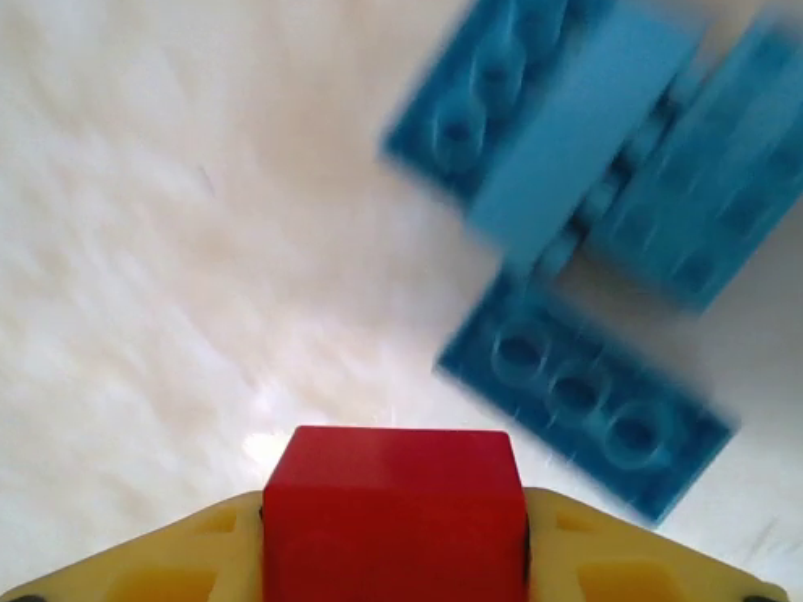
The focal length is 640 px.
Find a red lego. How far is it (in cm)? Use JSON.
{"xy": [397, 542], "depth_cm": 7.6}
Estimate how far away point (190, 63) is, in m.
0.204
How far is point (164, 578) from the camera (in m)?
0.069
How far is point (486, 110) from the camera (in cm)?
15.8
